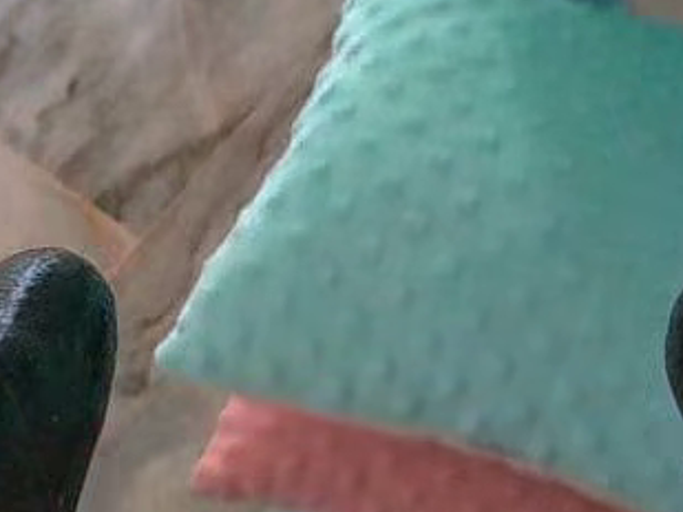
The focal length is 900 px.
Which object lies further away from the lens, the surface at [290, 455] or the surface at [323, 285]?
surface at [290, 455]
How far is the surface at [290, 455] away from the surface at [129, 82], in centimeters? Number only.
60.7
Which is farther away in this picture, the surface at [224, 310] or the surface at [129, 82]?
surface at [129, 82]
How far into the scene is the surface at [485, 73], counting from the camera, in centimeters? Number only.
37.2
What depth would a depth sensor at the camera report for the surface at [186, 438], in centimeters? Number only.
77.1
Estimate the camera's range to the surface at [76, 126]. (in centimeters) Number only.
89.2
